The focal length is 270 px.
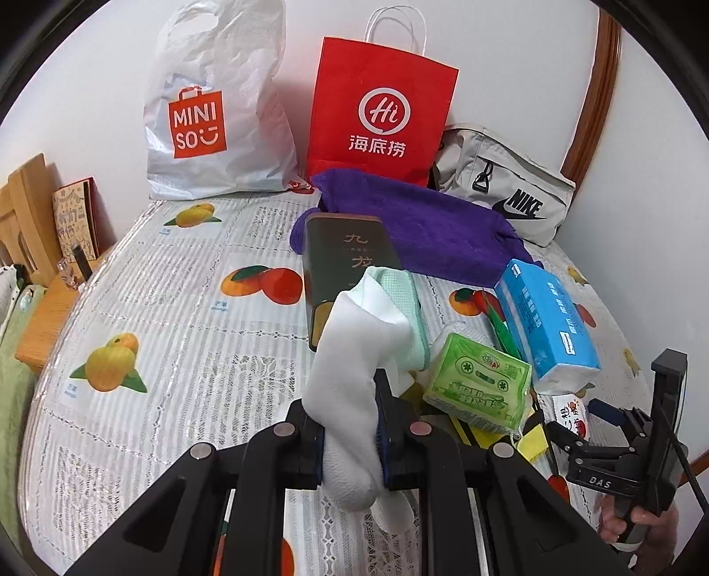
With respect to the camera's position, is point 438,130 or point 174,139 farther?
point 438,130

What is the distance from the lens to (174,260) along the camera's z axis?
0.264 meters

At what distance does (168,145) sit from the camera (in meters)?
0.272

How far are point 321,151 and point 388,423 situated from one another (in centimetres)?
44.3

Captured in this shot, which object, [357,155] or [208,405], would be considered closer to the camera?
[208,405]

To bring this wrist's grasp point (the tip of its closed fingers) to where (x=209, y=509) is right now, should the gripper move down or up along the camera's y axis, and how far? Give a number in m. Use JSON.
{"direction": "down", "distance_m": 0.016}

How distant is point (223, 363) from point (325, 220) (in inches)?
6.14

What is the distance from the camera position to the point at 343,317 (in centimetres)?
10.4

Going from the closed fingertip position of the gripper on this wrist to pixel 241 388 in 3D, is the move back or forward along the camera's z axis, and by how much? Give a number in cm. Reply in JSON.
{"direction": "forward", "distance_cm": 5.6}

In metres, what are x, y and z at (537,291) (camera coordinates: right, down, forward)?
(0.208, -0.018, 0.250)

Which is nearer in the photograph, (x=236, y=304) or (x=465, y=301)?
(x=236, y=304)

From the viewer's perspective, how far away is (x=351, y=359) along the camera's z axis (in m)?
0.096

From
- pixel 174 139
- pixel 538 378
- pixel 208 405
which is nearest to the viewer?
pixel 208 405

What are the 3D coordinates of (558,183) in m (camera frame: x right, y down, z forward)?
(0.458, -0.273, 0.421)

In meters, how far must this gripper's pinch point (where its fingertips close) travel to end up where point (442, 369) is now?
0.079

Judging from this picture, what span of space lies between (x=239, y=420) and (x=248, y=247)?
0.202m

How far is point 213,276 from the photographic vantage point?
0.845 ft

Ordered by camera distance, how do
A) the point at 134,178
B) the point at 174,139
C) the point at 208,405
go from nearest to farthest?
the point at 208,405
the point at 174,139
the point at 134,178

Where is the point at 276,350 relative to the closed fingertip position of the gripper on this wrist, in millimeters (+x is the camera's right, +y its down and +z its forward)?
(-60, 0, 85)

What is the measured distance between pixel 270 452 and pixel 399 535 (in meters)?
0.137

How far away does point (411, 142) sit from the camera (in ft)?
1.302

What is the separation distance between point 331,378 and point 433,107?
0.466 metres

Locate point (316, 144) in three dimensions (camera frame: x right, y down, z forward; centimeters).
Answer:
(-5.7, -27.1, 39.2)

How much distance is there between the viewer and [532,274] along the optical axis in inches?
10.72

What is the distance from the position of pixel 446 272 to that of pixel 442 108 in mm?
299

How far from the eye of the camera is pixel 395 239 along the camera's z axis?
291mm

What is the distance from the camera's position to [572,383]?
208mm
